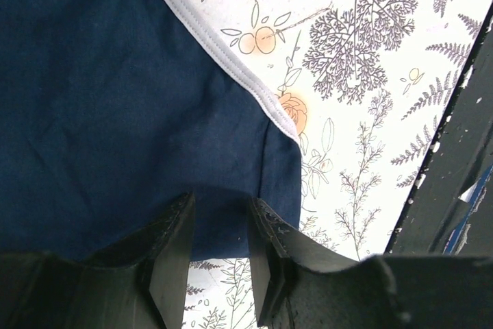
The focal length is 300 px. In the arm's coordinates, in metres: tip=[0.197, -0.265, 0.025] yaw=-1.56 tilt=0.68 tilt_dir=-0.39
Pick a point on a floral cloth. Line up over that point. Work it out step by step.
Floral cloth: at (359, 61)
Where the gripper would land: (216, 200)
Offset right in the image ≈ 0.086 m
Offset up in the image ≈ 0.072 m
Image right, in the arm's axes = (cos(yaw), sin(yaw)) = (cos(-1.56), sin(-1.56)) = (0.011, -1.000)
Image up, in the arm's axes = (-sin(yaw), cos(yaw)) = (1.000, 0.011)
Move = offset right · image right + offset up · image up = 0.086 · (0.011, -1.000) + 0.072 · (1.000, 0.011) = (0.073, -0.085) m
Goal = tip + move = (0.197, -0.265) + (0.073, -0.085) = (0.270, -0.350) m
Distance to move = √(0.073² + (-0.085)²) = 0.112 m
Already lined up (within 0.02 m)? 0.112 ≥ 0.02, so no
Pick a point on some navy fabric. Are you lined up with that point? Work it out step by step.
Navy fabric: at (95, 120)
Where the gripper would land: (216, 200)
Offset right in the image ≈ -0.055 m
Offset up in the image ≈ 0.043 m
Image right, in the arm's axes = (cos(yaw), sin(yaw)) = (cos(-1.56), sin(-1.56)) = (0.011, -1.000)
Image up, in the arm's axes = (-sin(yaw), cos(yaw)) = (1.000, 0.011)
Move = offset right · image right + offset up · image up = -0.055 · (0.011, -1.000) + 0.043 · (1.000, 0.011) = (0.042, 0.055) m
Goal = tip + move = (0.197, -0.265) + (0.042, 0.055) = (0.239, -0.210) m
Distance to move = √(0.042² + 0.055²) = 0.069 m
Lined up (within 0.02 m)? 0.069 ≥ 0.02, so no
